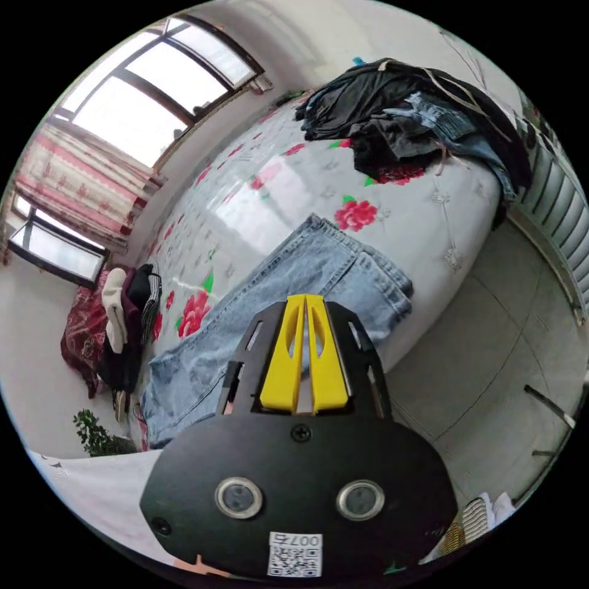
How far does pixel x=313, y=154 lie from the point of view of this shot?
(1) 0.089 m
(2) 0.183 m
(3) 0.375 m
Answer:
3
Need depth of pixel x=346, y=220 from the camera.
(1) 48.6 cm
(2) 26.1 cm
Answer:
2
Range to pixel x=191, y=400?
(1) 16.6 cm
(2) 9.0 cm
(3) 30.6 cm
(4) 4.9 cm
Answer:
3
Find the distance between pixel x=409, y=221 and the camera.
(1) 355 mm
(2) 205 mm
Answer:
2
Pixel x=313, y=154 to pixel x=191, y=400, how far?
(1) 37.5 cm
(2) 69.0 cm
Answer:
2
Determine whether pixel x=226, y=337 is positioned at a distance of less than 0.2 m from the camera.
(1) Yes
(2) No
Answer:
2
